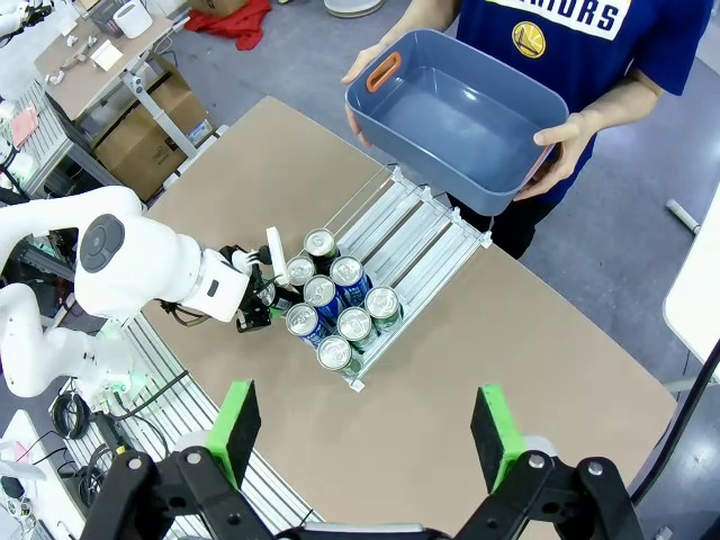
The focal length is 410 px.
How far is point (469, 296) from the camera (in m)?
0.73
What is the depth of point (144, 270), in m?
0.39
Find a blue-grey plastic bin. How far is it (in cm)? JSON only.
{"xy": [451, 111], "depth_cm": 60.0}
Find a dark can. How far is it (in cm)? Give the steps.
Location: (349, 275)
Edges: (338, 288), (363, 272)
Span in the image = √((363 - 338)² + (288 - 272)²) = 30 px
True span ≈ 4.5 cm
Depth = focal length × true span / span in the image = 410 × 4.5 / 30 = 61.5 cm
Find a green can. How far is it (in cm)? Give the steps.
Location: (384, 306)
Edges: (371, 316), (399, 301)
Span in the image = √((399 - 371)² + (316 - 301)²) = 32 px
True span ≈ 4.7 cm
Depth = focal length × true span / span in the image = 410 × 4.7 / 32 = 60.2 cm
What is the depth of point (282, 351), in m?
0.75
